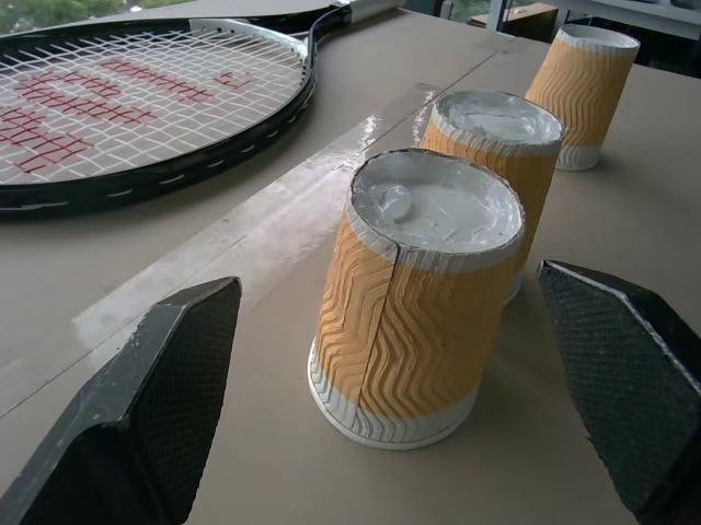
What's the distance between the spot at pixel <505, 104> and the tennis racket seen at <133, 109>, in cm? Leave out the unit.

27.1

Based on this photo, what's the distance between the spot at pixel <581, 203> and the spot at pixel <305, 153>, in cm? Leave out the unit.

19.1

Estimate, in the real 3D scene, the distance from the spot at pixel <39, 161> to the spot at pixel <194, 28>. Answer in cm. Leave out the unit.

24.9

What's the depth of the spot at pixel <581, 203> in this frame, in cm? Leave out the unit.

28.6

